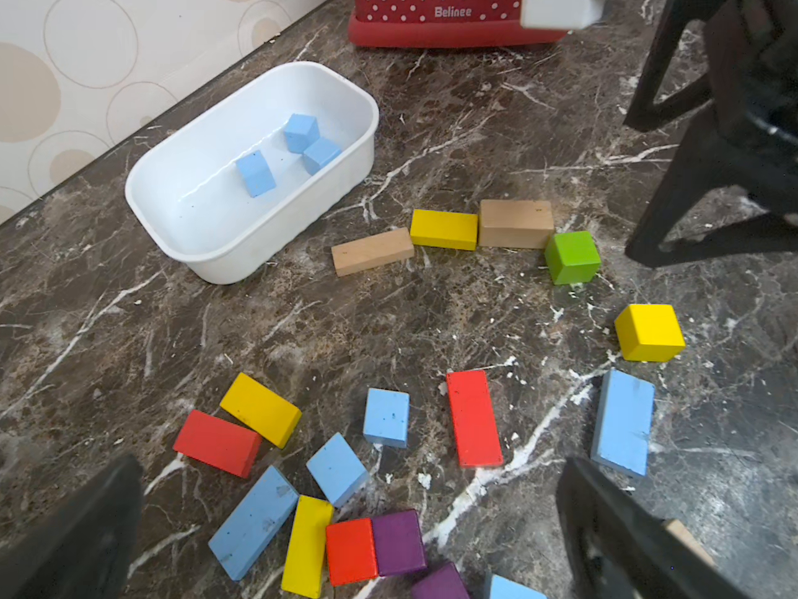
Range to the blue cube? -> About 0.279 m.
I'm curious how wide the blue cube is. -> About 0.030 m.
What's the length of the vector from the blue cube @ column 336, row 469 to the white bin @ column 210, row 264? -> About 0.182 m.
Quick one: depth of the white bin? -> About 0.354 m.
